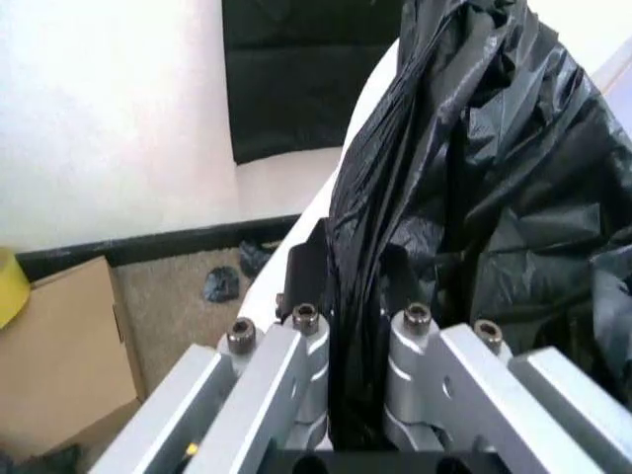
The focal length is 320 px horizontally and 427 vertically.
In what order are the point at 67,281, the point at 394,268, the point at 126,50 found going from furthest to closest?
the point at 67,281, the point at 126,50, the point at 394,268

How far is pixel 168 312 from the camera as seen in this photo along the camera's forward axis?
53.5cm

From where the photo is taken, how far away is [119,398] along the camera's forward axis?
16.64 inches

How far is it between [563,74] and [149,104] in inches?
15.11

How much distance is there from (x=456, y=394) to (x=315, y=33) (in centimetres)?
34.0

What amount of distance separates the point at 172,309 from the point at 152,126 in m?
0.25

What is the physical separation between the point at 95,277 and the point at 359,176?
0.51 metres

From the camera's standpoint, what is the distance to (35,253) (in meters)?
0.48

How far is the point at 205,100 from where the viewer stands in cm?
38.6

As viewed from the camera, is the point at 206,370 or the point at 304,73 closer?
the point at 206,370

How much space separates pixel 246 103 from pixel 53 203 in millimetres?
284

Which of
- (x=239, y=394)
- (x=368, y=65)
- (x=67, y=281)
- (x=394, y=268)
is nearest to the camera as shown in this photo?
(x=239, y=394)

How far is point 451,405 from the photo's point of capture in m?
0.07

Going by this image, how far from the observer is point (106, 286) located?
1.567 ft

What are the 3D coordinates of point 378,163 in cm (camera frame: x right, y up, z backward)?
(2.3, 2.0, -11.1)

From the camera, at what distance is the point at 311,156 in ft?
1.64

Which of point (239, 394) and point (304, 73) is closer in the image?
point (239, 394)

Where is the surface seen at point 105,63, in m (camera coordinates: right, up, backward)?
(-0.217, 0.138, -0.330)

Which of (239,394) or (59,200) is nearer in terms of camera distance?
(239,394)

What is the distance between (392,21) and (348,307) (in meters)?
0.34

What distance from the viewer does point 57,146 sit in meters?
0.37

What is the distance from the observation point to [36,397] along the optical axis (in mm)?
404

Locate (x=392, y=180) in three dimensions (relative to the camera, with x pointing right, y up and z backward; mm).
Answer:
(28, 16, -111)
